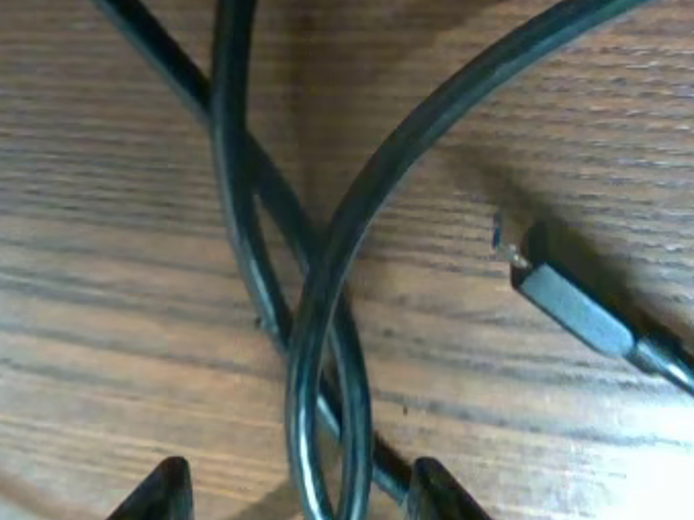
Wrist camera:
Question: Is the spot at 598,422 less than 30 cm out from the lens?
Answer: yep

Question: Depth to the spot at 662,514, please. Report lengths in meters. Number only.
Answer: 0.128

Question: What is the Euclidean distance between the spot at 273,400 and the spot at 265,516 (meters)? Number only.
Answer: 0.029

